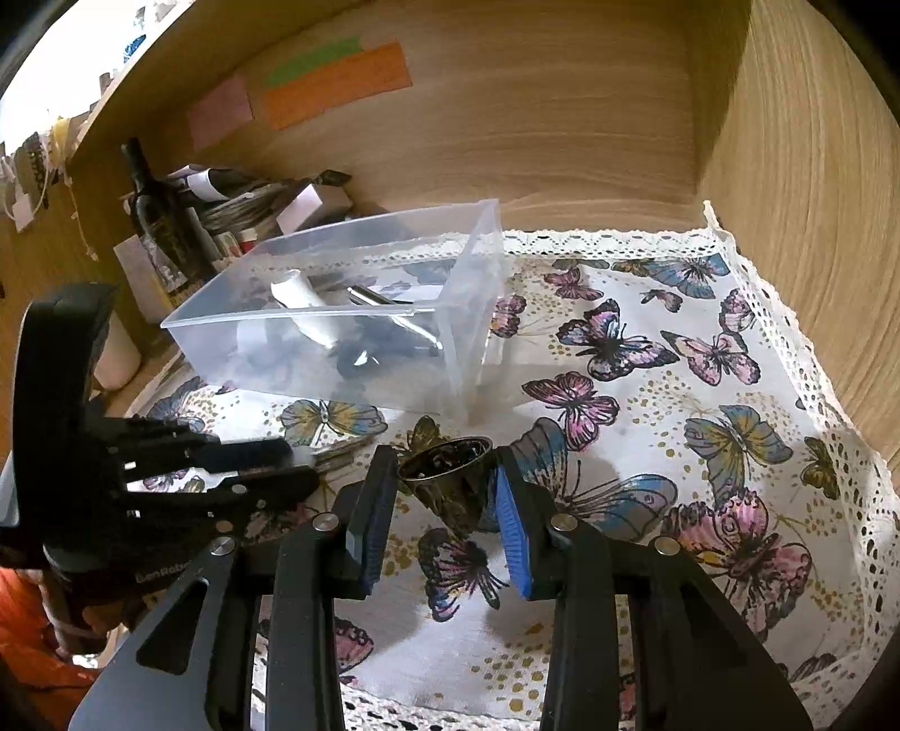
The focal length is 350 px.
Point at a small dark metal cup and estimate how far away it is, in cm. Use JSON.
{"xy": [448, 475], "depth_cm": 10.5}
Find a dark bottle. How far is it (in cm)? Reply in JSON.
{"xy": [183, 267], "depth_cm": 33.0}
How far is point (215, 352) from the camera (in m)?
0.223
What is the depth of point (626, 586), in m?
0.061
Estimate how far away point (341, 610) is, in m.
0.121
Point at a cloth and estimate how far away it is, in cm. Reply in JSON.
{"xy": [645, 366], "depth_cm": 18.8}
